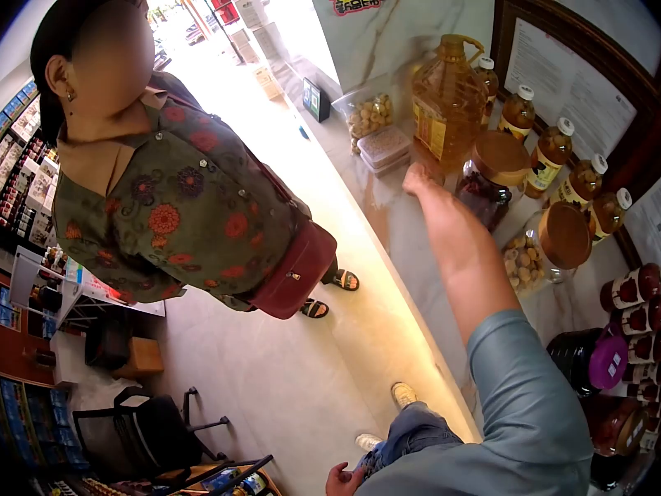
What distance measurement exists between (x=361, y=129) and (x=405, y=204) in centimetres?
21.3

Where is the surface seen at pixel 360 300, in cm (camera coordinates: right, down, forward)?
(15.7, 27.7, 131.7)

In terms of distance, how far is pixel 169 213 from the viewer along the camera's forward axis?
0.320 metres

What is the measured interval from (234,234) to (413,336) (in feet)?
3.665

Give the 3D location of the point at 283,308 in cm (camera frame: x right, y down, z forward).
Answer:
(-12.3, 15.9, 64.3)

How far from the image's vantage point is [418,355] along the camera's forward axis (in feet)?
3.894

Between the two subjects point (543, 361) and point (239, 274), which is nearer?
point (543, 361)

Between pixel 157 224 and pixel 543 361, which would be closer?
pixel 543 361

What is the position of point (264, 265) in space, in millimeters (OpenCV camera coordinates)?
(-142, 37, 534)

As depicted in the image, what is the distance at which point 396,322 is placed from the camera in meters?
1.246

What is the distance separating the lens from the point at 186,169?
33.0 centimetres

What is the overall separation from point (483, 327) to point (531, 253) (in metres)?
0.296

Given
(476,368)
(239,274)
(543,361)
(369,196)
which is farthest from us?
(369,196)

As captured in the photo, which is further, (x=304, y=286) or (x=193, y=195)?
(x=304, y=286)

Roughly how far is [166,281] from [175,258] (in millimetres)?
156

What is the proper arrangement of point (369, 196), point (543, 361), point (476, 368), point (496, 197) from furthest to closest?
point (369, 196), point (496, 197), point (476, 368), point (543, 361)

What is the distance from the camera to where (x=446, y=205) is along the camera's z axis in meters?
0.340

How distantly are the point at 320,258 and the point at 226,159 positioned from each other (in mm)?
351

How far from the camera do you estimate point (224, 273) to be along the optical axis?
0.480 m

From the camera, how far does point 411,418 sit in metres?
0.574

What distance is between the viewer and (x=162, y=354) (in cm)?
146.9

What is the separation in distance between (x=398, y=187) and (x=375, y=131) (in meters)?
0.151

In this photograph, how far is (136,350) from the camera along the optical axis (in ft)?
4.028
